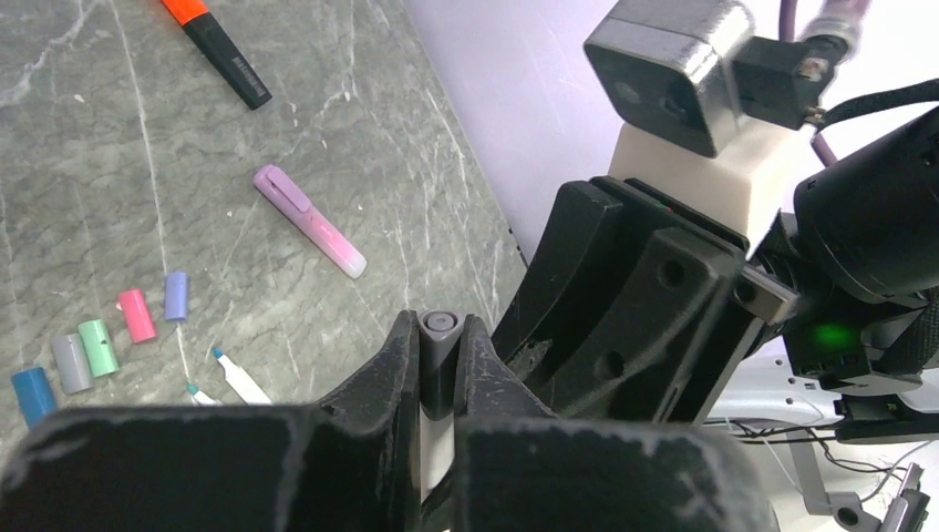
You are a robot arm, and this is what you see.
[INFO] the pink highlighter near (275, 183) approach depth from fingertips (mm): 202
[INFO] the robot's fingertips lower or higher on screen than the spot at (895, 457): higher
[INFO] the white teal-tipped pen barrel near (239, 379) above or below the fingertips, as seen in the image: below
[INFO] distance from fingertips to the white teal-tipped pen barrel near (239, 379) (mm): 233
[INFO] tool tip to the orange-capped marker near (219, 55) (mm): 337
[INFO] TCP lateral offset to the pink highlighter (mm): 145 to the left
